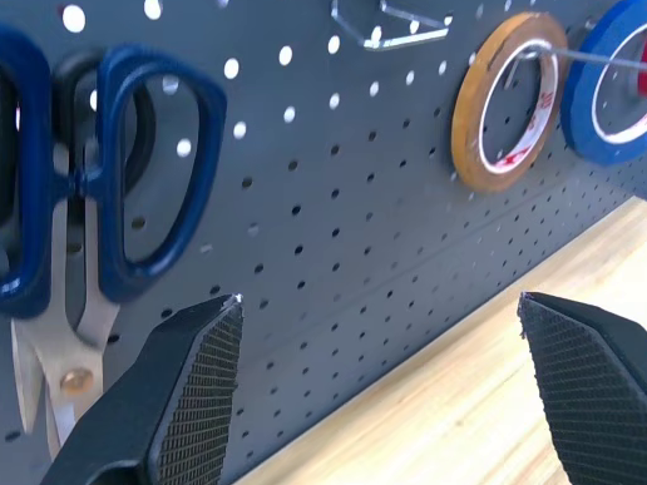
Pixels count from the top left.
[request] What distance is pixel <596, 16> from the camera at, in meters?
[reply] 0.326 m
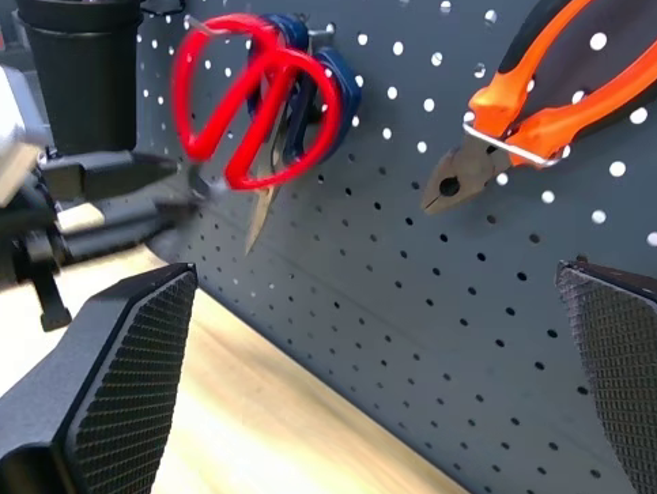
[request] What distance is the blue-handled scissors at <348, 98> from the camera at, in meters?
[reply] 0.277 m
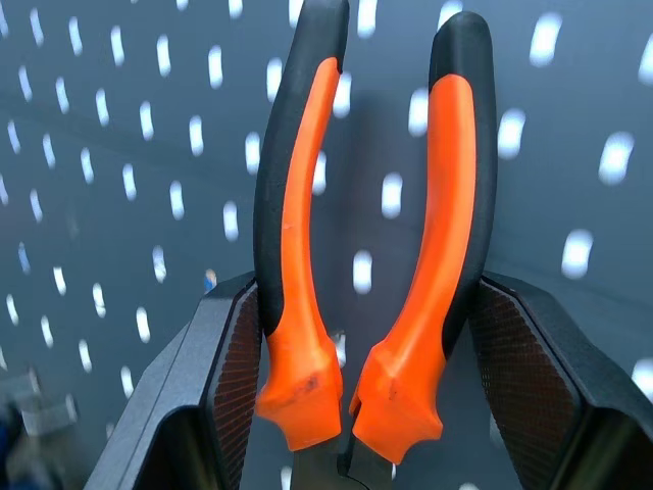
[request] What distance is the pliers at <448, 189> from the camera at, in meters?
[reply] 0.083 m
